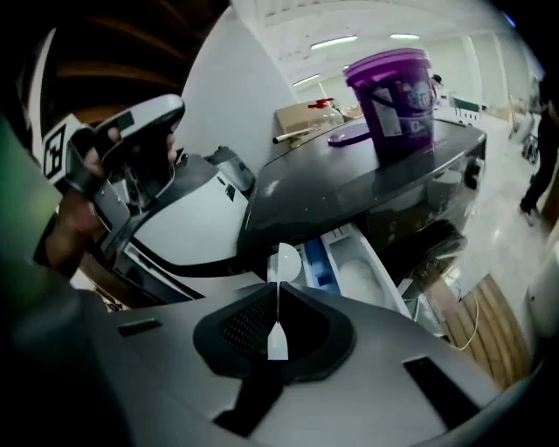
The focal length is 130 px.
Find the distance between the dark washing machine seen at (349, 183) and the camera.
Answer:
Approx. 18.8 centimetres
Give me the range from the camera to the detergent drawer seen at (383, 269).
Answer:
Approx. 12.7 centimetres
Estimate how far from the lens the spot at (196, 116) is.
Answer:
Approx. 104.4 centimetres
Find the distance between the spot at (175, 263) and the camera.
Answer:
Approx. 36.5 centimetres
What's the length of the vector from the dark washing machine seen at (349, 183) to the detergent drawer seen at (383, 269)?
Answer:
Approx. 13.0 centimetres
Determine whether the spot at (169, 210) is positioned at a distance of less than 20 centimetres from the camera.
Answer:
No
